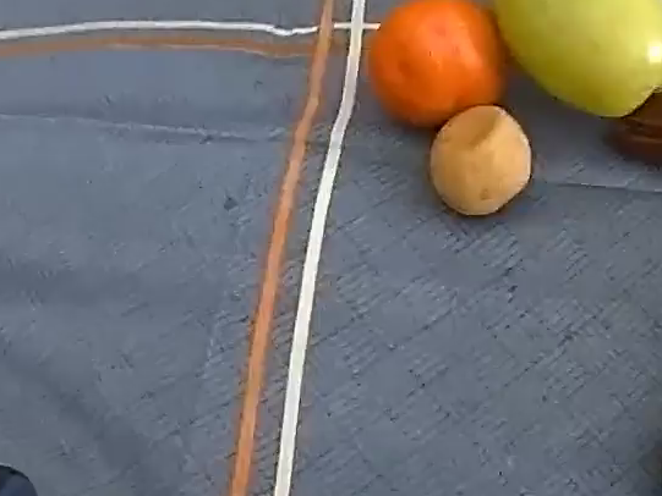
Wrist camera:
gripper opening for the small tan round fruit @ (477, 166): 2.3 cm
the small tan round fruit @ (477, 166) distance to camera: 16.2 cm
